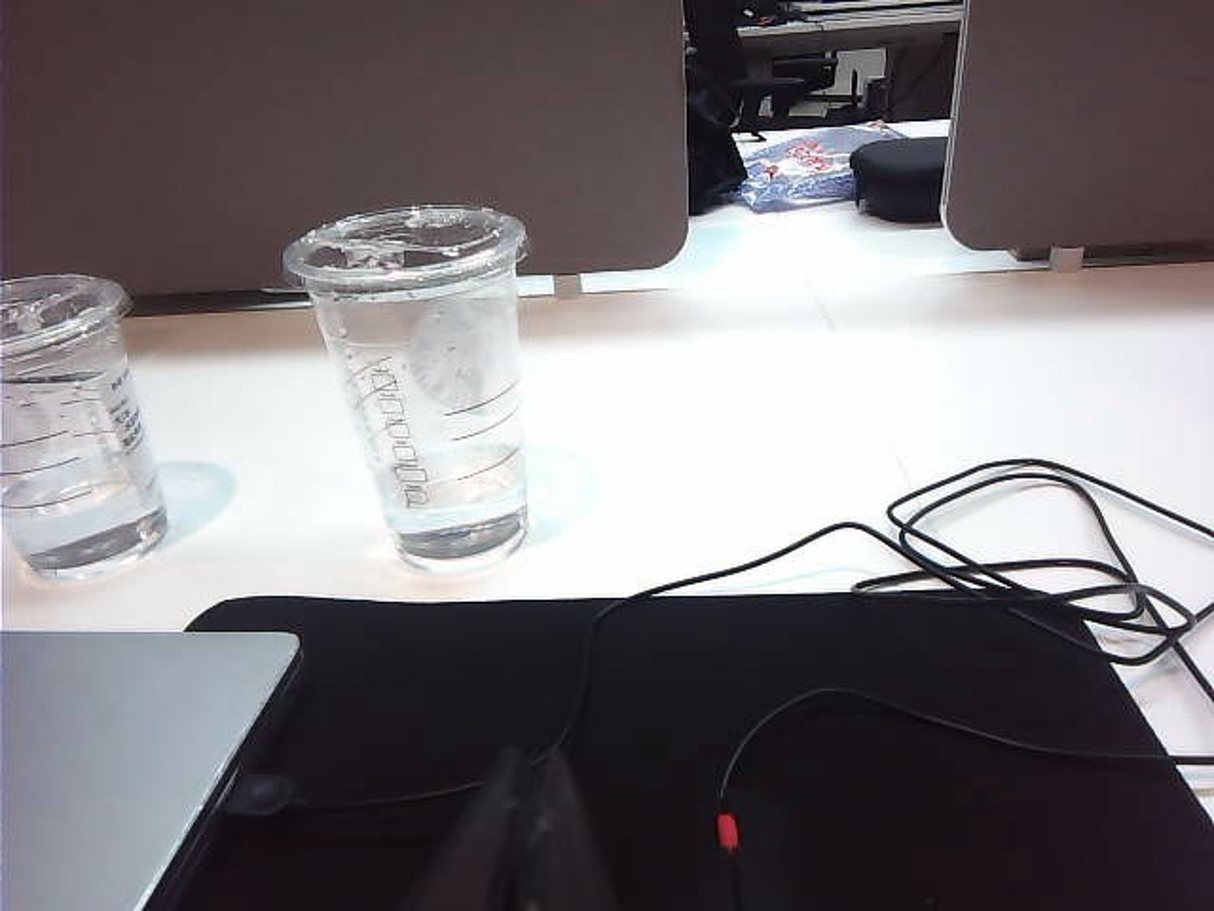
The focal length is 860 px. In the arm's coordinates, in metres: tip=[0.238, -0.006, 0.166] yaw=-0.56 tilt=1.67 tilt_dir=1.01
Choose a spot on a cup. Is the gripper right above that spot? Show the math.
Cup: pixel (410, 285)
Where the gripper would land: below the picture
Gap right in the picture ≈ -0.074 m
Gap up in the picture ≈ 0.242 m
Picture right, in the arm's axes = (cos(yaw), sin(yaw)) = (cos(-0.56), sin(-0.56)) = (0.847, -0.531)
Picture up, in the arm's axes = (-sin(yaw), cos(yaw)) = (0.531, 0.847)
Move = gap right · picture right + gap up · picture up = -0.074 · (0.847, -0.531) + 0.242 · (0.531, 0.847) = (0.066, 0.244) m
Target = tip + move = (0.238, -0.006) + (0.066, 0.244) = (0.304, 0.238) m
Distance to move = √(0.066² + 0.244²) = 0.253 m
Lined up (within 0.02 m)? 0.253 ≥ 0.02, so no
